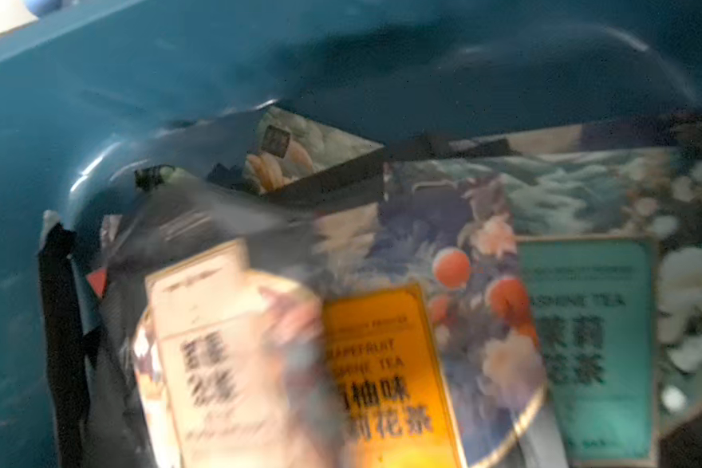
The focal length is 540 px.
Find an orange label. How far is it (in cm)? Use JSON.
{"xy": [383, 360], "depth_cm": 12.0}
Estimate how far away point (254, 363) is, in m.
0.121
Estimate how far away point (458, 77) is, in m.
0.148
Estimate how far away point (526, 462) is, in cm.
11.3
